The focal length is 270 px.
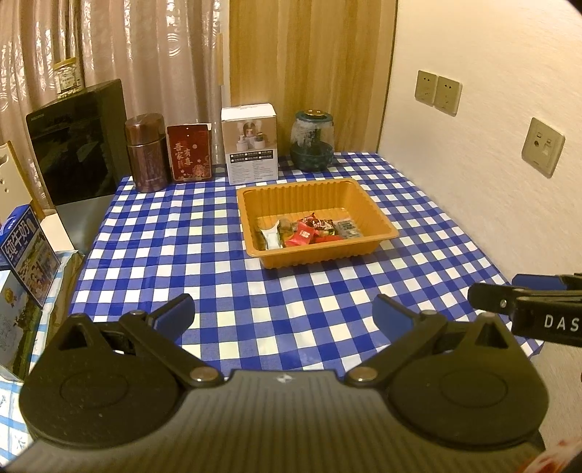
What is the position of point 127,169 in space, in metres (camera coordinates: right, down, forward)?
(-0.577, -0.222, 0.869)

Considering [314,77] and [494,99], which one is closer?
[494,99]

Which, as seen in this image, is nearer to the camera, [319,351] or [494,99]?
[319,351]

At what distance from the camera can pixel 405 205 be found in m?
0.650

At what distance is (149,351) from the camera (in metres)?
0.067

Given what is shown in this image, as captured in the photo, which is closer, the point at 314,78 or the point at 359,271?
the point at 359,271

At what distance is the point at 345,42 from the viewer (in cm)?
64.1

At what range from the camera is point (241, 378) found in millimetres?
58

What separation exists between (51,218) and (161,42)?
44.67 inches

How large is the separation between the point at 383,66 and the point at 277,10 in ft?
1.234

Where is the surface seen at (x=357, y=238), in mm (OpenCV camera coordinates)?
(126, 15, 451)

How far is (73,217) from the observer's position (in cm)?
81.4

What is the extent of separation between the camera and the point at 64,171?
2.339 ft

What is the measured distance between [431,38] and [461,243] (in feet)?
1.796

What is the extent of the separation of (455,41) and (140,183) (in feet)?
2.937

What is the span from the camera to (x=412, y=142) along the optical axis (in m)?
0.717

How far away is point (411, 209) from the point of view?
0.635 meters

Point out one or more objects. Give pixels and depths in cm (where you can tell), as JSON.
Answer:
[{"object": "brown canister", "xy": [147, 158], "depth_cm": 61.0}, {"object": "red box", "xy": [189, 153], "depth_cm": 65.2}, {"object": "white box", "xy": [251, 144], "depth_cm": 64.6}, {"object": "orange plastic tray", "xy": [378, 217], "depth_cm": 50.9}, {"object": "dark glass jar", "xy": [313, 146]}, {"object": "milk carton", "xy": [26, 247]}]
